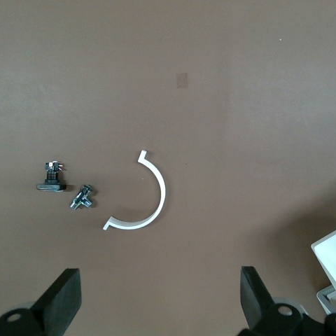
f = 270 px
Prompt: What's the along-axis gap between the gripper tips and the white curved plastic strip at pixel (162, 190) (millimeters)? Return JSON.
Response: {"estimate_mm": 425}

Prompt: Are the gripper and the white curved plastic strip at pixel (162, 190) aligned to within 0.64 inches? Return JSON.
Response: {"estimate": false}

